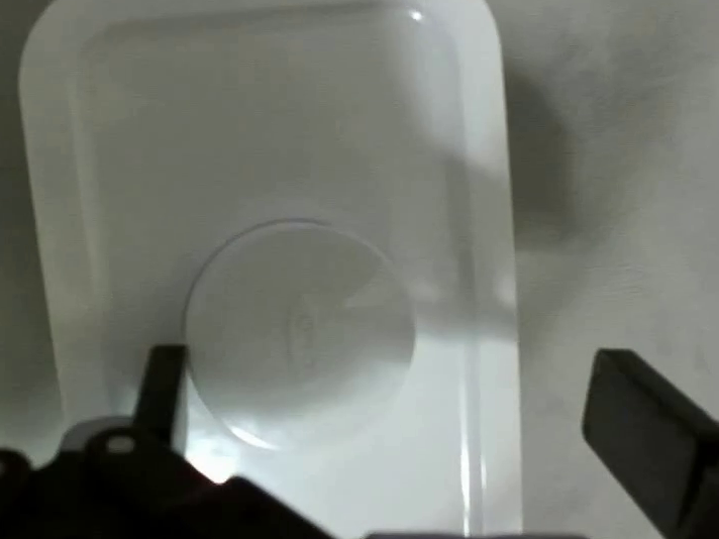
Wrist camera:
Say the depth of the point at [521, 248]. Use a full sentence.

The point at [521, 248] appears at a camera distance of 20.9 centimetres.

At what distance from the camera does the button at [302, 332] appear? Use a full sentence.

The photo places the button at [302, 332] at a depth of 18.3 centimetres.

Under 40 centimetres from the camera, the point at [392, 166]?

Yes

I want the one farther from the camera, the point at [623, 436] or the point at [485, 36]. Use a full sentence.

Of the point at [623, 436] and the point at [485, 36], the camera is farther from the point at [485, 36].

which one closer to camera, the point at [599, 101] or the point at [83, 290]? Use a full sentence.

Looking at the point at [599, 101] and the point at [83, 290], what sits nearer the lens is the point at [83, 290].

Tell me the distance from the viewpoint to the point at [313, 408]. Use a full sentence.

The scene depth at the point at [313, 408] is 18.5 centimetres.

